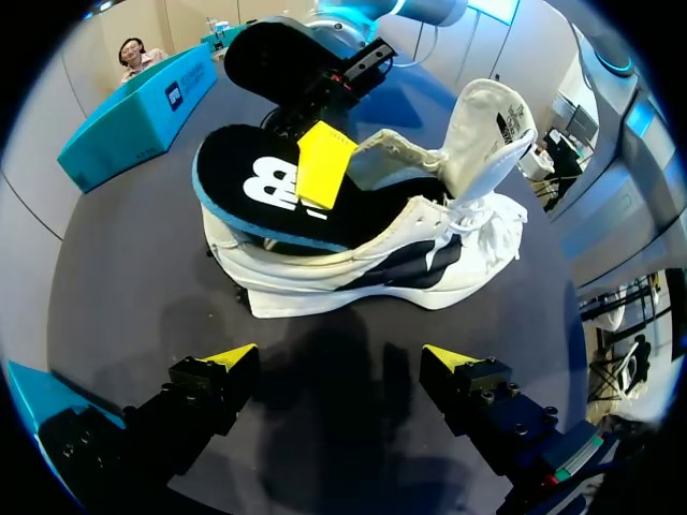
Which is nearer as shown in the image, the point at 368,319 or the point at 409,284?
the point at 409,284

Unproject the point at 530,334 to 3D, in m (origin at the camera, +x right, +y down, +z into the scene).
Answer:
(0.222, 0.084, 0.187)

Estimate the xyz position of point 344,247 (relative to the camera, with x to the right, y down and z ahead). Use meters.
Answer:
(0.001, -0.007, 0.108)

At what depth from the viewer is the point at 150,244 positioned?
0.204 m

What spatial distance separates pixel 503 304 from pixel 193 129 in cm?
54.8

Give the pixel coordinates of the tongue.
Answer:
(488, 123)

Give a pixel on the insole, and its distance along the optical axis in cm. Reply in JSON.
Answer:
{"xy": [262, 197], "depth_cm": 8.4}

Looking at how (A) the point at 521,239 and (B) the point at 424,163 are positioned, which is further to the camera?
(A) the point at 521,239

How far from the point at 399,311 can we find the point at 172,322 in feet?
0.722

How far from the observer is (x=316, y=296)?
0.549ft

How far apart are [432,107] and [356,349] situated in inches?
18.29

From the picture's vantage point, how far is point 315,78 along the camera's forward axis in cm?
11.2

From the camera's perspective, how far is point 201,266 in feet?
0.651

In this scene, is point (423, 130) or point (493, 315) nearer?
point (493, 315)

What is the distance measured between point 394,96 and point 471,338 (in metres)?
0.456

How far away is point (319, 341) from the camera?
18.0 cm

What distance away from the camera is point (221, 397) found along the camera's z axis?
61mm

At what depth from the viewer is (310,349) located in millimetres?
177

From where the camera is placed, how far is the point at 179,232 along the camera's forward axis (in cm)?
21.3
